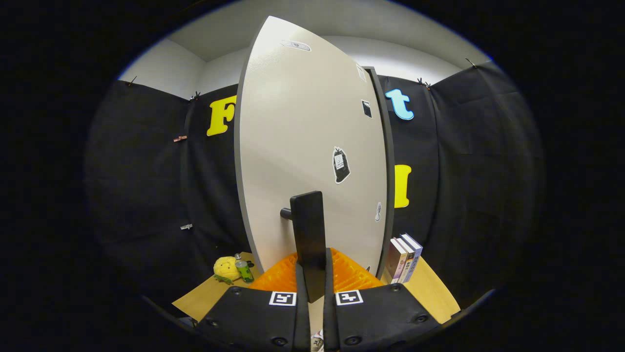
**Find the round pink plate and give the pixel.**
I don't see any round pink plate in this image.

